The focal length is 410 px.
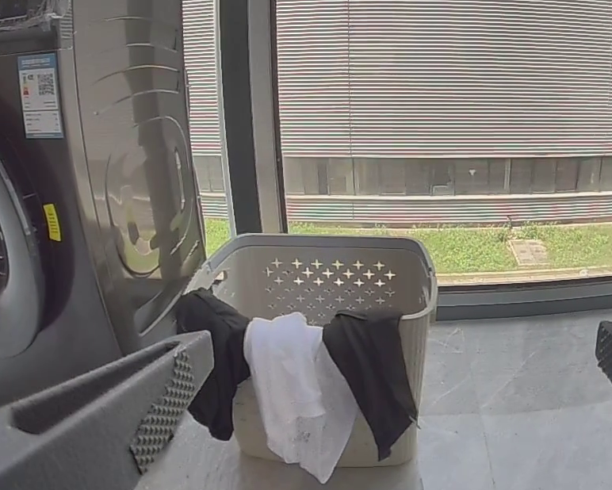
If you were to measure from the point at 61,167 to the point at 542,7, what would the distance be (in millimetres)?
985

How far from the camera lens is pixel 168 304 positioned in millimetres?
832

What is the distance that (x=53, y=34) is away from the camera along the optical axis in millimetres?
460

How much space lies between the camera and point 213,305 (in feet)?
1.999

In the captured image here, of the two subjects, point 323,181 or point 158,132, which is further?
point 323,181

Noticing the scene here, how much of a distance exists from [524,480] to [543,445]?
0.298 feet

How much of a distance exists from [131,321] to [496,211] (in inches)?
33.00

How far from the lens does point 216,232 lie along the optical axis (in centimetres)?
109.4

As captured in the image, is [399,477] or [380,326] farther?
[399,477]

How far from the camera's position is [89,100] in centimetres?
54.8

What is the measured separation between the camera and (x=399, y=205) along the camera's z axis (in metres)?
1.018

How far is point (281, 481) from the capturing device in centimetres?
73.9

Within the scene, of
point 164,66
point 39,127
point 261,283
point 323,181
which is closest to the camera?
point 39,127

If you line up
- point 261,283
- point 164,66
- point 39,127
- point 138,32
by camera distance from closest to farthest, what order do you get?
1. point 39,127
2. point 138,32
3. point 164,66
4. point 261,283

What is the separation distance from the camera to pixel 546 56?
2.532 ft

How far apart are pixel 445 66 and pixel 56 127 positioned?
2.529ft

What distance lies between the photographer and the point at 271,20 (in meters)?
0.852

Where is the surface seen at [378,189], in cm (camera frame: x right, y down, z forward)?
(17.6, -13.4, 100.7)

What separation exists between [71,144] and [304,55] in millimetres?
565

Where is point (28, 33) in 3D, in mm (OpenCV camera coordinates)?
(-381, -244, 460)

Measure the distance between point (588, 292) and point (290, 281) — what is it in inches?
31.73

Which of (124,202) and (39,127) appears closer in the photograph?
(39,127)

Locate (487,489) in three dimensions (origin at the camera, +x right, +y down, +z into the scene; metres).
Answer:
(0.283, 0.441, 0.651)
